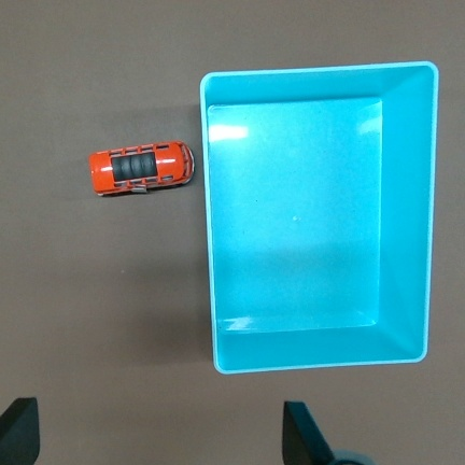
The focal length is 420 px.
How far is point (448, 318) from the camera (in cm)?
55.5
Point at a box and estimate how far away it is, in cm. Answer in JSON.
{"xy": [319, 70], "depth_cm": 40.0}
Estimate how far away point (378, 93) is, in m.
0.49
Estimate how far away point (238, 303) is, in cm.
54.9
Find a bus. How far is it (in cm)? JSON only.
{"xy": [143, 168], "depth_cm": 47.1}
